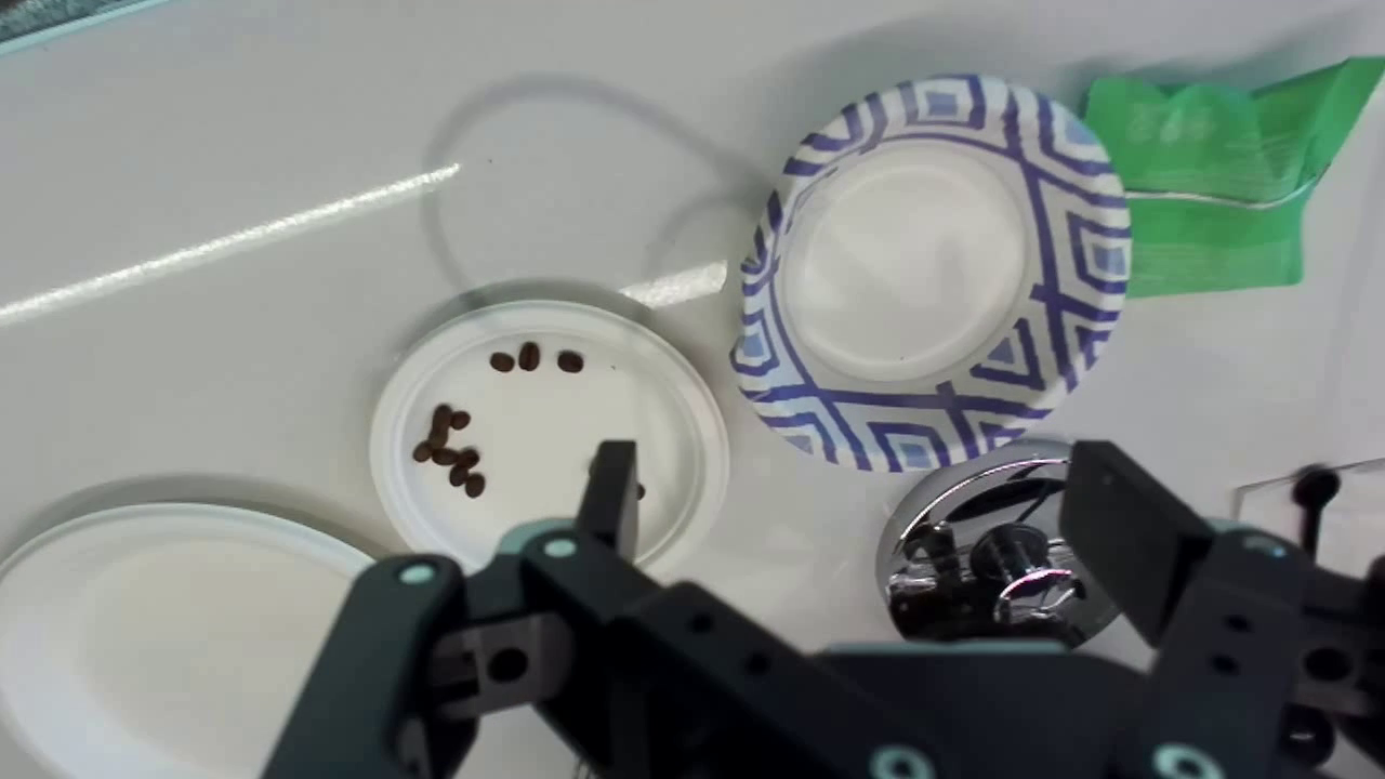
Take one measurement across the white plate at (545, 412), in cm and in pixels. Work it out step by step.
Real size ≈ 14.6 cm
Opposite edges: (372, 433), (726, 437)
Apparent size = √((726 − 372)² + (437 − 433)²) = 354 px
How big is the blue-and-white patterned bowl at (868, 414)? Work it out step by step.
Real size ≈ 14.6 cm
Opposite edges: (853, 466), (1018, 86)
Apparent size = √((1018 − 853)² + (466 − 86)²) = 414 px
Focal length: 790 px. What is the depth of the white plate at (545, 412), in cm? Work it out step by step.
Distance from the camera = focal length × real size ÷ apparent size = 790 × 14.6 ÷ 354 = 32.6 cm
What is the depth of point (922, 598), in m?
0.375
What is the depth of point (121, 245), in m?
0.296
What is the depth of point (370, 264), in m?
0.304
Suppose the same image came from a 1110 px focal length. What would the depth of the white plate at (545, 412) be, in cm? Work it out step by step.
Distance from the camera = focal length × real size ÷ apparent size = 1110 × 14.6 ÷ 354 = 45.8 cm
